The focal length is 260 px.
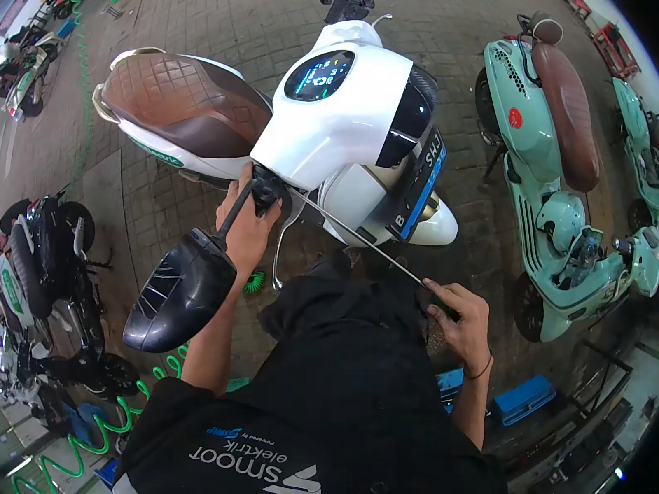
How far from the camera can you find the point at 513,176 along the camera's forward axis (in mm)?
968

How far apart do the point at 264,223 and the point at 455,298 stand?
0.998ft

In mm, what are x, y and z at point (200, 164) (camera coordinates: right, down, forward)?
(-477, -311, 827)

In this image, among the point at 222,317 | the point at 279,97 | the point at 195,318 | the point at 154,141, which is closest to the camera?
the point at 195,318

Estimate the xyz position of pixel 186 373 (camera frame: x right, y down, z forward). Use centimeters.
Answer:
(-21.3, 19.5, 30.9)

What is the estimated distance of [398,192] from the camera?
54.0 centimetres

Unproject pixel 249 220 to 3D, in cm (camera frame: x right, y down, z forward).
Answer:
(-10.7, -3.6, 32.7)

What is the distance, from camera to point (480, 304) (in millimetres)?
337

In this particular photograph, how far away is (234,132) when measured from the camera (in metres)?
0.693

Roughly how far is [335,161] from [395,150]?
8.8 centimetres

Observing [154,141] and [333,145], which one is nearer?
[333,145]

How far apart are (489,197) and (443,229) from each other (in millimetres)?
728

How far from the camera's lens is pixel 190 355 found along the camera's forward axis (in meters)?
0.318

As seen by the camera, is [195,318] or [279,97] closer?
[195,318]

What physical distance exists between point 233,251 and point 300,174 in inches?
5.62

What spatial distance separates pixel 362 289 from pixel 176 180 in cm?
153.3

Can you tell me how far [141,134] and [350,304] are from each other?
0.936 metres

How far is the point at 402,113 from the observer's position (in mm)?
289

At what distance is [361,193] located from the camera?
52.3 cm

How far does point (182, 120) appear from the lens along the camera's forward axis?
2.156ft

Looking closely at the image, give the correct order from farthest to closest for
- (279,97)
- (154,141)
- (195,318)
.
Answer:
(154,141)
(279,97)
(195,318)

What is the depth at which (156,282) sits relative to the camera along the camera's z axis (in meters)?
0.148

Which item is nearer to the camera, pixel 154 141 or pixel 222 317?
pixel 222 317
